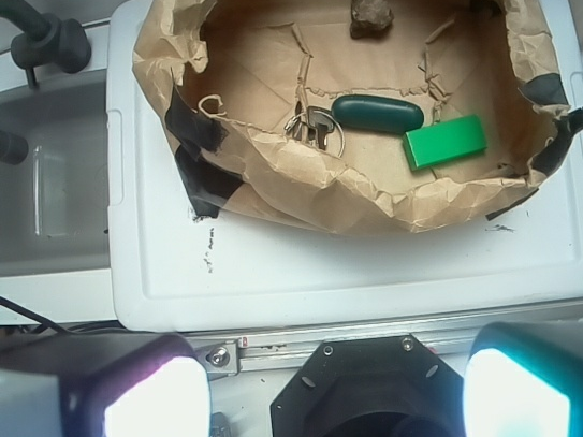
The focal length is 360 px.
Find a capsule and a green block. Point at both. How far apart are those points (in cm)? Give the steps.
Capsule: at (377, 113), depth ~ 27.9 cm
Green block: at (443, 142), depth ~ 27.6 cm
Difference in the image plane ~ 5.7 cm
Depth difference = 27.9 - 27.6 = 0.3 cm
Total distance = sqrt(difference in the image plane**2 + depth difference**2) = sqrt(5.7**2 + 0.3**2) = 5.7 cm
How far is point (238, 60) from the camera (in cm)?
29.6
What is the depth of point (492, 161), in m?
0.283
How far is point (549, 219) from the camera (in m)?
0.275
